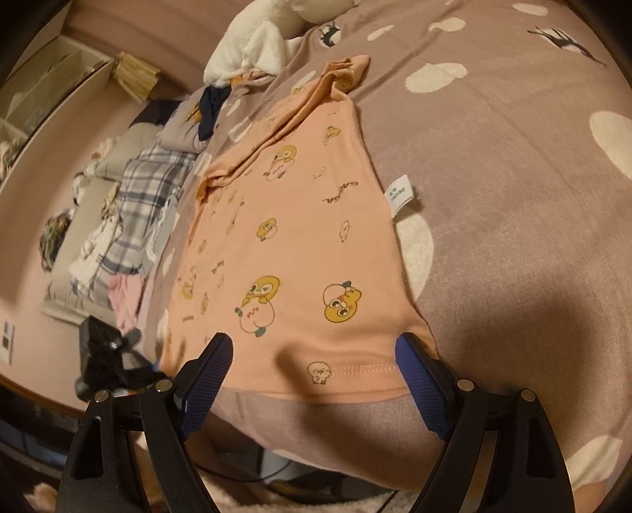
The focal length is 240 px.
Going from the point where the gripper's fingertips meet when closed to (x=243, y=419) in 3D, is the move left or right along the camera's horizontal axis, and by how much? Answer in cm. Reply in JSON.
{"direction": "left", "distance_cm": 5.5}

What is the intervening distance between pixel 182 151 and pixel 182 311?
857 mm

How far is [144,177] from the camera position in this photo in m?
0.71

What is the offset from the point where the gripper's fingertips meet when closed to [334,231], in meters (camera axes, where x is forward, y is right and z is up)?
(0.021, 0.011, 0.061)

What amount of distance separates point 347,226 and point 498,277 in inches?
3.53

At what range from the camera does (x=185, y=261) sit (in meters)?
0.34

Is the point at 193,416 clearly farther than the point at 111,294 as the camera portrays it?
No

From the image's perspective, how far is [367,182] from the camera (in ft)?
0.47

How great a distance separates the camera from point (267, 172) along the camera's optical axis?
0.25m

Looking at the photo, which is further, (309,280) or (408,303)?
(309,280)

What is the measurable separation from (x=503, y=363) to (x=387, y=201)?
0.10m

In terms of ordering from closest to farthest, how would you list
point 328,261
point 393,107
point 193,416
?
point 193,416, point 328,261, point 393,107

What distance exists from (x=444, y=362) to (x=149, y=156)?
1.19 metres

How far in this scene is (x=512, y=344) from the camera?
6.7cm

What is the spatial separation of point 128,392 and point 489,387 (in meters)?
0.40

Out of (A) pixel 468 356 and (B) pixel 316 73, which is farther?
(B) pixel 316 73

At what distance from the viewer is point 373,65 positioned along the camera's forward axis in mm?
227

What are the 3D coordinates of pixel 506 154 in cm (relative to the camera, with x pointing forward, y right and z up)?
(8.9, 10.3, 6.2)

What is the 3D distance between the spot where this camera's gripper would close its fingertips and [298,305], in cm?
2.6

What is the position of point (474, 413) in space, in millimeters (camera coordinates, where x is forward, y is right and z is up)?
(53, 49, -44)

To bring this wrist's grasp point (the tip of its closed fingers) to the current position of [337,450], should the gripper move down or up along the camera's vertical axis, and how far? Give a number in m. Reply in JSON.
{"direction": "down", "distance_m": 0.056}

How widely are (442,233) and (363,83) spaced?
0.23 m

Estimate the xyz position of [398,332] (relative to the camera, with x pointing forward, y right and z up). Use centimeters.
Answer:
(10.1, 3.7, -2.7)

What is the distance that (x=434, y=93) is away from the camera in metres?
0.14

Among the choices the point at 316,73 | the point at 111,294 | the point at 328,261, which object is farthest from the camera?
the point at 111,294

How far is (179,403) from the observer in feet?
0.20

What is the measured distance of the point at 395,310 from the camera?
10.6 cm
